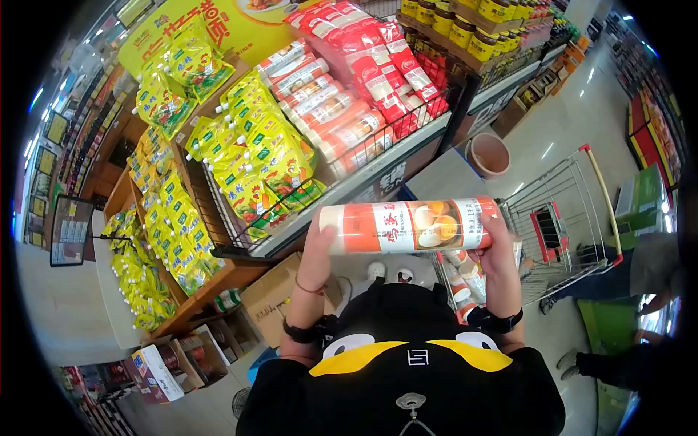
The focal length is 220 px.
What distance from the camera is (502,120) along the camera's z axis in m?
1.422

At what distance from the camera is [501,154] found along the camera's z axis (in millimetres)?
1126

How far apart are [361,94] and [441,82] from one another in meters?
0.328

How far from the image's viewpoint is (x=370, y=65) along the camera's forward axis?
63.3 centimetres

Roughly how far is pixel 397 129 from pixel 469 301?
0.681m

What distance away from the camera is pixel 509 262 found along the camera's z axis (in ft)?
0.841

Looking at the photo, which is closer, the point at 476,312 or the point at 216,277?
the point at 476,312

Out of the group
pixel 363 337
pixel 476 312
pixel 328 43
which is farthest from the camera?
pixel 328 43

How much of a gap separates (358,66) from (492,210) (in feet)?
2.111

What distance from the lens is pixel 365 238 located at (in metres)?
0.276

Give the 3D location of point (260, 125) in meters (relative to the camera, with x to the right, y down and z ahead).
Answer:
(-0.312, -0.303, 0.638)

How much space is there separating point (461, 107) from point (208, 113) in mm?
984

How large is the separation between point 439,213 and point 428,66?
0.765 m

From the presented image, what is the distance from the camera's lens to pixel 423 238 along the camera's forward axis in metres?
0.270

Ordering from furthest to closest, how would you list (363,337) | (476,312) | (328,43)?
(328,43) → (476,312) → (363,337)

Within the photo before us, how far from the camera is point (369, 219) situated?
27.6cm

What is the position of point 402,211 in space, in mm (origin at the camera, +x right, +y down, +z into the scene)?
(60, -9, 278)

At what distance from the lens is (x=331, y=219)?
28.5 centimetres

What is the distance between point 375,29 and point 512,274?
0.861 m

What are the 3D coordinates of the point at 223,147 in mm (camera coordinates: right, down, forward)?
(-479, -258, 683)

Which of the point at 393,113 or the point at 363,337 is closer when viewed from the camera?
the point at 363,337

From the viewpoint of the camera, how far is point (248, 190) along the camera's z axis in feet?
2.220
